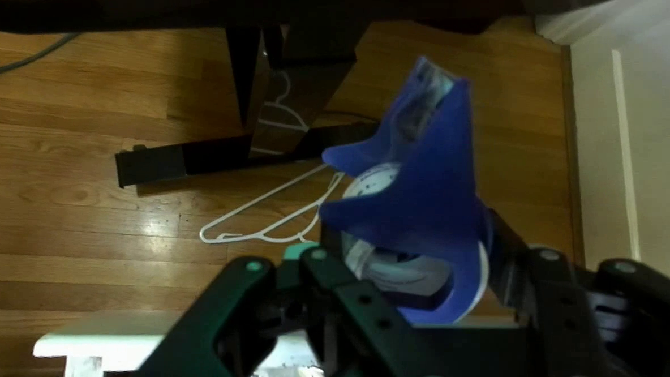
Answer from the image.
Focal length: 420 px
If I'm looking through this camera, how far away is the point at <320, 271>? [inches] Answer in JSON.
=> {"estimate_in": 4.5}
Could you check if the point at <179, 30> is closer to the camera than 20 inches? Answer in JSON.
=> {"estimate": false}
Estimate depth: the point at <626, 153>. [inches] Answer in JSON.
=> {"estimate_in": 45.5}
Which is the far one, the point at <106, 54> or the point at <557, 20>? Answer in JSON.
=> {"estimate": "point at <557, 20>"}
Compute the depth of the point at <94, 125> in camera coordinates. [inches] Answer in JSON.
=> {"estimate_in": 39.3}
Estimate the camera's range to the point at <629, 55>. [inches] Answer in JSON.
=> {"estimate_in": 46.1}
